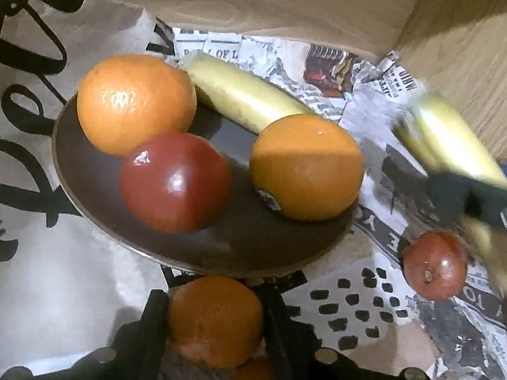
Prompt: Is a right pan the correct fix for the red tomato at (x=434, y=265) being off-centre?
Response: yes

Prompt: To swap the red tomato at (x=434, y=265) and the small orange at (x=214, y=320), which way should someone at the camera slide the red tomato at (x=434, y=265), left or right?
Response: left

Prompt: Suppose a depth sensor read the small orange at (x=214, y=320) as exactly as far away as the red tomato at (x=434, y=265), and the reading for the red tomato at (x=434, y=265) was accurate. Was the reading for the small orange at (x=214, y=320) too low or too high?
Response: too high

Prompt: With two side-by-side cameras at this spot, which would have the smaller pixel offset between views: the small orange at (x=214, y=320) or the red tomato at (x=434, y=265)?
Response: the red tomato

